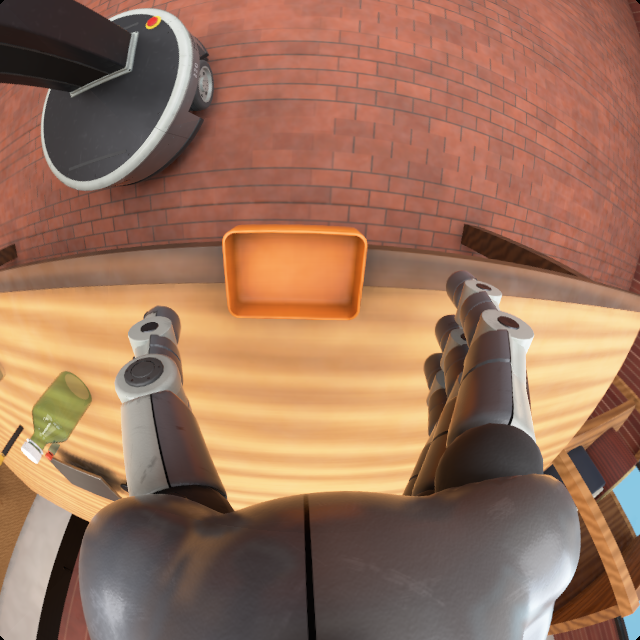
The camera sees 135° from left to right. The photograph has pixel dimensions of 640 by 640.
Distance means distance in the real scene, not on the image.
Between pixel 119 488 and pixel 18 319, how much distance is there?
462 millimetres

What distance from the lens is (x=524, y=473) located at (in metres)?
0.034

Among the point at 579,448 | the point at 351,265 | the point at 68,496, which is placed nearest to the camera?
the point at 351,265

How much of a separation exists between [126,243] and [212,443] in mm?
940

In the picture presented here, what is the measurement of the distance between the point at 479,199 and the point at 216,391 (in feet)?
3.468

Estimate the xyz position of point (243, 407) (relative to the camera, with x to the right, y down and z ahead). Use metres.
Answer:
(-0.085, 0.097, 0.282)

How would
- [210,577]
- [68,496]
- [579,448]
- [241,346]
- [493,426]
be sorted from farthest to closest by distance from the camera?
1. [579,448]
2. [68,496]
3. [241,346]
4. [493,426]
5. [210,577]

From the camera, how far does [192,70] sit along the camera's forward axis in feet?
1.387

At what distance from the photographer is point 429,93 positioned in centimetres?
64.5

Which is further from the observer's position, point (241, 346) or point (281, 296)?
point (241, 346)

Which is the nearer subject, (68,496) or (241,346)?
(241,346)

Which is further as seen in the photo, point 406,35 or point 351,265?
point 406,35

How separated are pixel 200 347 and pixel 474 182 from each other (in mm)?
1038

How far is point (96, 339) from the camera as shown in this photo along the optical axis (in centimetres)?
23.2

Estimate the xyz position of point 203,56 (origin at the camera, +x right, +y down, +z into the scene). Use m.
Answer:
(-0.359, -0.812, 0.494)

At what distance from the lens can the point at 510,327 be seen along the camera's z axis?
81 millimetres

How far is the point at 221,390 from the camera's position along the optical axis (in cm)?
26.9

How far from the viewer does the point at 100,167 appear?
1.609 ft

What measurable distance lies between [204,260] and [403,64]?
98.3cm

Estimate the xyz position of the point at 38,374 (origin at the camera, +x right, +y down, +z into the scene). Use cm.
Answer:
(-44.9, 8.7, 25.7)

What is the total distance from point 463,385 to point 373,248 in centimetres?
14.6

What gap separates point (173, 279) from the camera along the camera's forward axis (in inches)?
7.66

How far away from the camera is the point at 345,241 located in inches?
7.31
